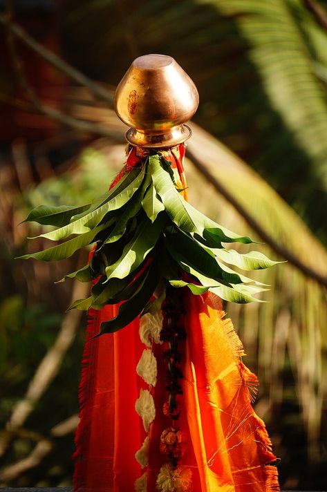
- The cluster of mango leaves at pixel <147, 244>: how long, in feet? Roughly is fine. Answer in JSON.
- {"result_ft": 1}
- Width of the inverted brass pot at pixel <156, 101> greater than 0.56 feet? Answer in JSON.
- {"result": false}
- i need the depth for the inverted brass pot at pixel <156, 101>
Answer in feet. Roughly is fine. Answer in JSON.
- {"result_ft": 5}
